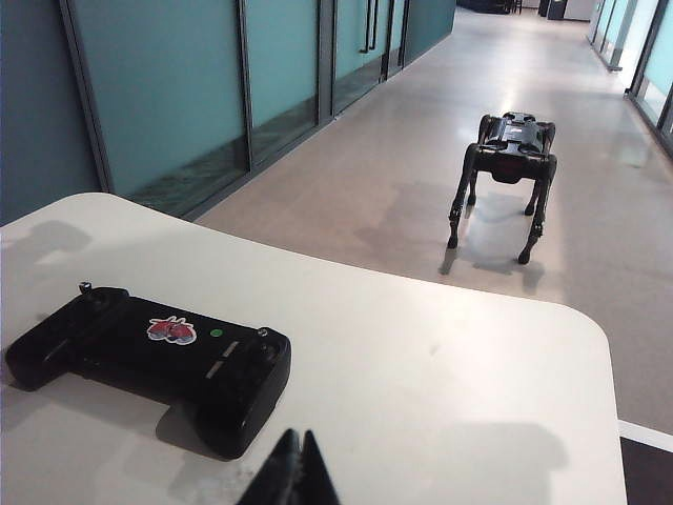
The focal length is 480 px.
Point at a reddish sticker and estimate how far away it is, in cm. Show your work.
Pixel: (174, 330)
Edge pixels: (151, 325), (196, 333)
Size in pixels = √((196 − 151)² + (333 − 325)²) = 46 px
Physical size ≈ 4.3 cm
Depth = focal length × physical size ÷ size in pixels = 480 × 4.3 ÷ 46 = 44.9 cm
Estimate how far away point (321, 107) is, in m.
3.304
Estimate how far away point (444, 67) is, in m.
5.259
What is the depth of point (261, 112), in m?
2.550
